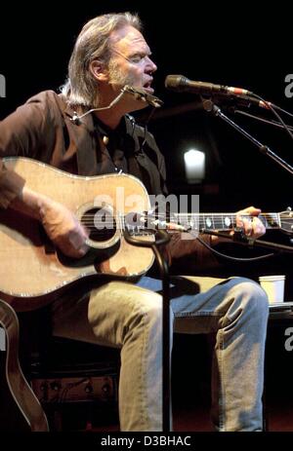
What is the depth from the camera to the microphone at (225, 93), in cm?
408.3
